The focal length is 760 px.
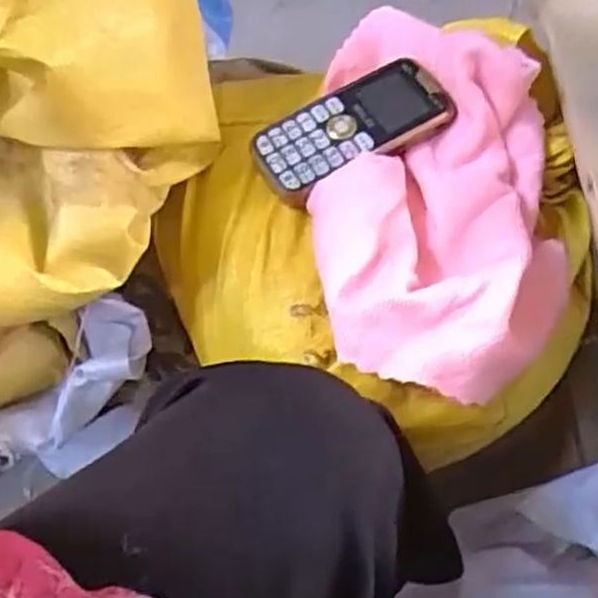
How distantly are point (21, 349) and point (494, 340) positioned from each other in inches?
12.79

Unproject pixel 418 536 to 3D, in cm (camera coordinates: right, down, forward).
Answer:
(8.0, 15.9, 51.6)

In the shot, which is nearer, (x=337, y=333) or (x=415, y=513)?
(x=337, y=333)

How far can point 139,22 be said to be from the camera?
0.407 m

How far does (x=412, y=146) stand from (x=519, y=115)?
0.239ft

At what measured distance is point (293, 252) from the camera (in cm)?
45.9

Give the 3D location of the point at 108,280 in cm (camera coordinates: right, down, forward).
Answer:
(-11.3, -1.1, 44.5)

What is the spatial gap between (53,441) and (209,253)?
175 millimetres

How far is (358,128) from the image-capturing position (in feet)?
1.563

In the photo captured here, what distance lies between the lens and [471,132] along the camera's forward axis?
0.481 m

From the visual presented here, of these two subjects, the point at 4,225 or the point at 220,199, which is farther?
the point at 220,199

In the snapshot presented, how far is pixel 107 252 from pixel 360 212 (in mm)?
151

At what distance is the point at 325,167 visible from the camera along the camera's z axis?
463mm

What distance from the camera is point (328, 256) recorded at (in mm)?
451

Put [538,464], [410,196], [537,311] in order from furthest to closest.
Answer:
[538,464], [410,196], [537,311]

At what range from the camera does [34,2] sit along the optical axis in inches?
15.72

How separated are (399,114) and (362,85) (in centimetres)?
3.5

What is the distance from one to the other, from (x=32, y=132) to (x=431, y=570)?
15.20 inches

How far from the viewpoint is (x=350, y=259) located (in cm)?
44.6

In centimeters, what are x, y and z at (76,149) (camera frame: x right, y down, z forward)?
(-12.9, -8.7, 43.5)

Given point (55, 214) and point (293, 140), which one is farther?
point (293, 140)

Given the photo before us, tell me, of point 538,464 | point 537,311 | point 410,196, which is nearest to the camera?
point 537,311

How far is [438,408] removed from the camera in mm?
435
